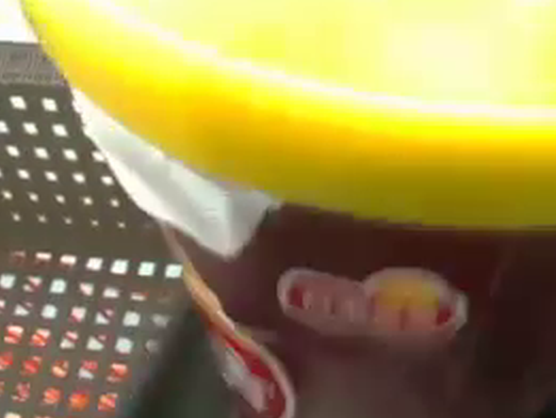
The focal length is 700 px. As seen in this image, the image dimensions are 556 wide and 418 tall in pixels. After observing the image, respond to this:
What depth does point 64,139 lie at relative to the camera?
0.823ft

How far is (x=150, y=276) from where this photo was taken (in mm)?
282

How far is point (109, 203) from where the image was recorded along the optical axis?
0.269 m

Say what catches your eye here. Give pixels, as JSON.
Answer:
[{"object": "can", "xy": [373, 378]}]

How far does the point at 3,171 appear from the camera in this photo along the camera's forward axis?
26.7 cm

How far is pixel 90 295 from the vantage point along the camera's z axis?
0.279 meters

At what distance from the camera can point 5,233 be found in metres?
0.292
